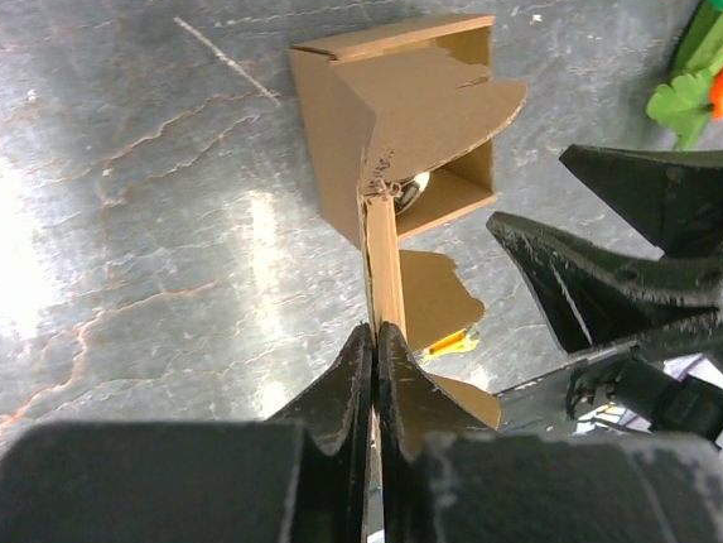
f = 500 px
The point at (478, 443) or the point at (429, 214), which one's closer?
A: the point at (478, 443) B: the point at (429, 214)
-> A
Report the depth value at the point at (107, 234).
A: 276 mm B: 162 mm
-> A
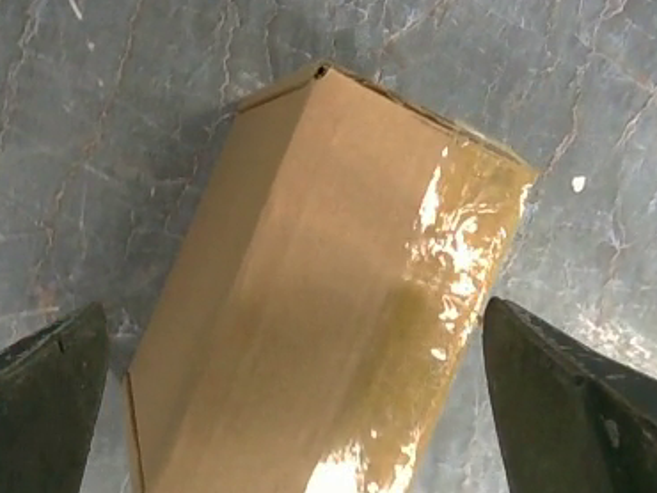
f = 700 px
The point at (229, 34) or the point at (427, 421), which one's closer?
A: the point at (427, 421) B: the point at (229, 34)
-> A
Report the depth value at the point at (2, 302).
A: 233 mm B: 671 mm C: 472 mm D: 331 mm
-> A
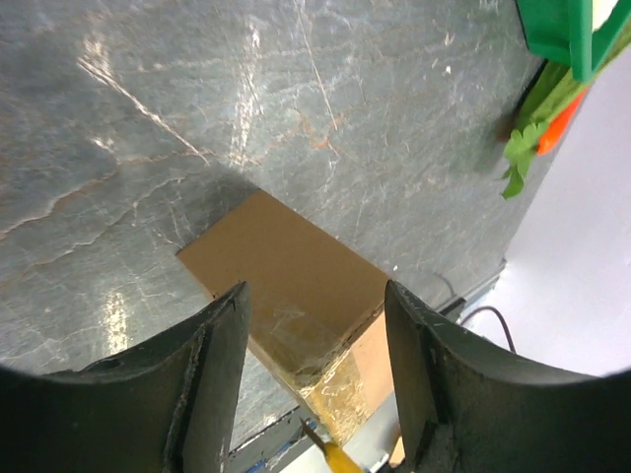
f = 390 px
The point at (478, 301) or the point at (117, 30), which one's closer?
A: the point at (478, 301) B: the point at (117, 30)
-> B
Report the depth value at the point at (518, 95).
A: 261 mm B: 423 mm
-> B
